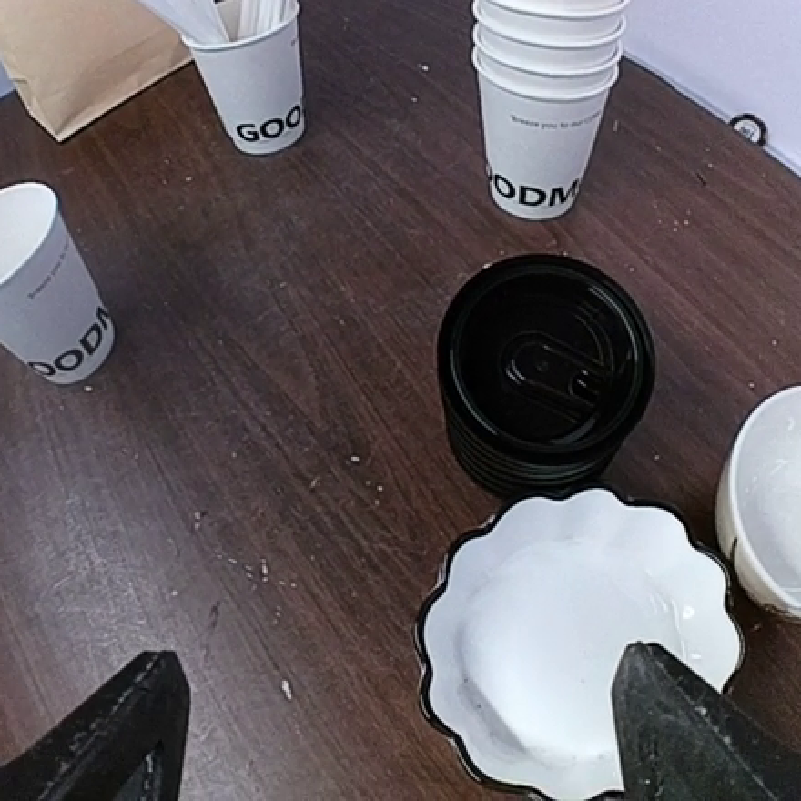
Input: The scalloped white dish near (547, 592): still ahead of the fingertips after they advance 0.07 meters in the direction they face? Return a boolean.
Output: True
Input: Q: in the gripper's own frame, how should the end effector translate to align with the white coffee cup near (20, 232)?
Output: 0.224 meters to the left; 0.029 meters up.
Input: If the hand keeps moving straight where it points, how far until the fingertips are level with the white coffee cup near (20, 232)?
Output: 0.259 meters.
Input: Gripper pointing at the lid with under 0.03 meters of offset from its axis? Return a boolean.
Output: False
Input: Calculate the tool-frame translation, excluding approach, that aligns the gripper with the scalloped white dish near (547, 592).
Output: 0.070 meters to the right; 0.118 meters down.
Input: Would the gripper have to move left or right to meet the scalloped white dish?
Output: Right.
